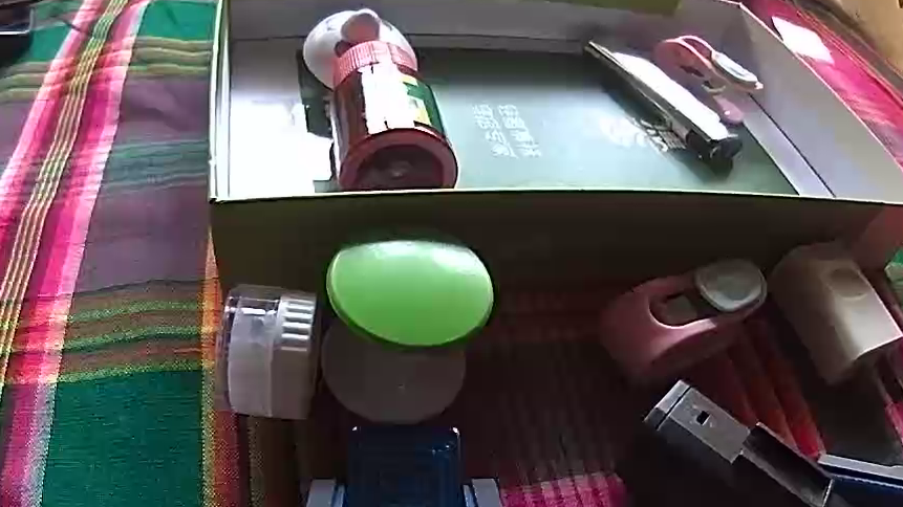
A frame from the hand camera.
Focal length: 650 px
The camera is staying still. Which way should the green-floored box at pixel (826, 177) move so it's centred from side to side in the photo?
Left
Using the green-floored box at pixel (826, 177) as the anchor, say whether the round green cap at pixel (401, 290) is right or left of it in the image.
Left
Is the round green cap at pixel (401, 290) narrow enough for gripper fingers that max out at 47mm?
Yes
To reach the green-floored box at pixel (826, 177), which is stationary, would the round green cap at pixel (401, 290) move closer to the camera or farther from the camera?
Farther
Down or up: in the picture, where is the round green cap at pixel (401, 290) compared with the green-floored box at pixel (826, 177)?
Down
